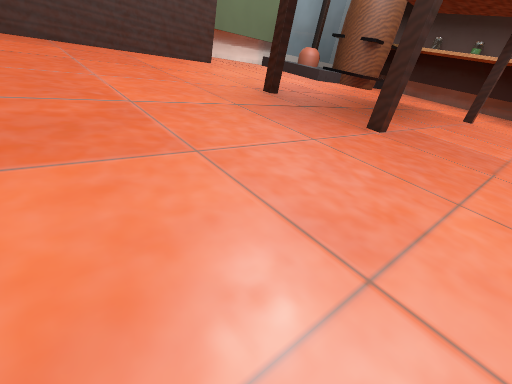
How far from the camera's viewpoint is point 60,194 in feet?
1.042

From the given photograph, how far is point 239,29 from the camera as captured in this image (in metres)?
3.148

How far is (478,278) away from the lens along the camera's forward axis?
12.88 inches

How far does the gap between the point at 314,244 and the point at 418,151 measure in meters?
0.746

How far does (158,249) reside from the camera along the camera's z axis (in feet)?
0.883

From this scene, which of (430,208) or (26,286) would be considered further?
(430,208)

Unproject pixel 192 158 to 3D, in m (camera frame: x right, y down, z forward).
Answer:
(-0.117, -0.062, 0.482)

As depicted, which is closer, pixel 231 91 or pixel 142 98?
pixel 142 98

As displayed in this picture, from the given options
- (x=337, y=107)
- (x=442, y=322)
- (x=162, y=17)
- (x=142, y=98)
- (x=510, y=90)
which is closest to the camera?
(x=442, y=322)

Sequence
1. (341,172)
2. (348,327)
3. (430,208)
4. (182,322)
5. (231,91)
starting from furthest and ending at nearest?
(231,91) → (341,172) → (430,208) → (348,327) → (182,322)

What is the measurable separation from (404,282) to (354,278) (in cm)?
6.1

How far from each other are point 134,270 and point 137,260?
1.3 cm

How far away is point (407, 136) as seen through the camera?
1069 millimetres

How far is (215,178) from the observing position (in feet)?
1.411

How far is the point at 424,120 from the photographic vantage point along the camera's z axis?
1.647 m

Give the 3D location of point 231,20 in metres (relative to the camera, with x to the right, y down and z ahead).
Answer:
(-0.283, -1.982, 3.034)

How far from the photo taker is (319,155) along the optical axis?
638mm

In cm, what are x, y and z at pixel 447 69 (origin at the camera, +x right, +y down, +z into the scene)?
(246.9, -157.9, 338.5)

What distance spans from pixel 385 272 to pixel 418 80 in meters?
4.277

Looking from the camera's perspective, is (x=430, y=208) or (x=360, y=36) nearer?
(x=430, y=208)

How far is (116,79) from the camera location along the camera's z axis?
3.206 feet

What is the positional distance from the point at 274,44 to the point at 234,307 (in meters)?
1.397

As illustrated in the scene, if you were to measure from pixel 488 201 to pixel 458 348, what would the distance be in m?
0.492
